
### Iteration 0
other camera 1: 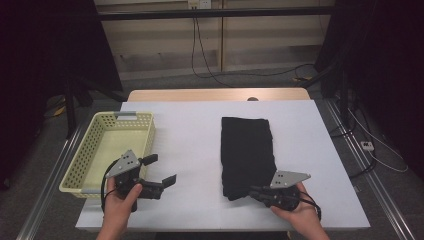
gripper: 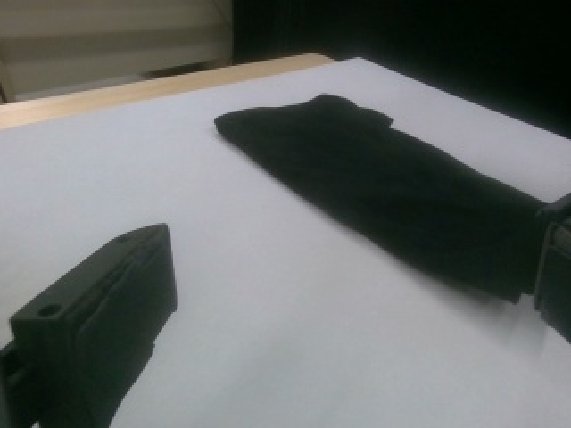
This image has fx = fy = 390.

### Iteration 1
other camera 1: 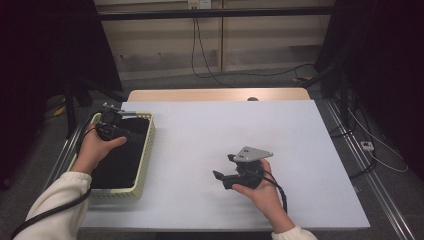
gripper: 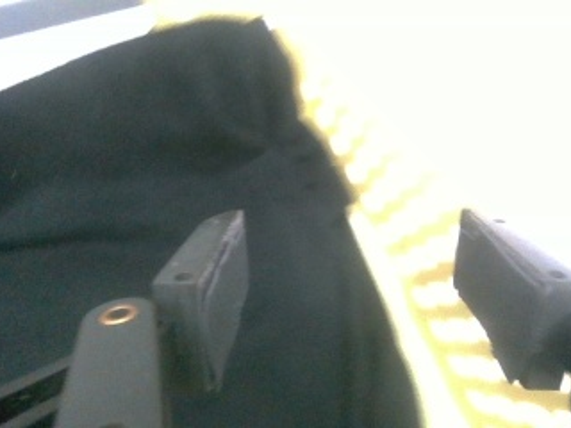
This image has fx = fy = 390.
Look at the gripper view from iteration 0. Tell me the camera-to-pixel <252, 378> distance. approx. 20.6 cm
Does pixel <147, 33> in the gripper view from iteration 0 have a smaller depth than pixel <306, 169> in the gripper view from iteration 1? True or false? false
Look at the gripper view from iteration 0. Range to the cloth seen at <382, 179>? approx. 36.0 cm
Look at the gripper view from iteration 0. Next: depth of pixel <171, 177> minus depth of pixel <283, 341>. approx. 11.8 cm
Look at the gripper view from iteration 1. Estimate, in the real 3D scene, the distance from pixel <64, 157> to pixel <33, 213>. approx. 2.7 cm
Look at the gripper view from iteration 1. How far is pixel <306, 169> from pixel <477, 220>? approx. 11.5 cm
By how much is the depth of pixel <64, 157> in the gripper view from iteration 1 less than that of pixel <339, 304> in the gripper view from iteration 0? 7.3 cm
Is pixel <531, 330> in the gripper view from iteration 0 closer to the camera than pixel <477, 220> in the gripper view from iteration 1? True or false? false
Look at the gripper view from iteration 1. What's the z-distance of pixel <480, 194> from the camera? approx. 20.5 cm
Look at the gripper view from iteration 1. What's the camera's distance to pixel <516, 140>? approx. 21.7 cm
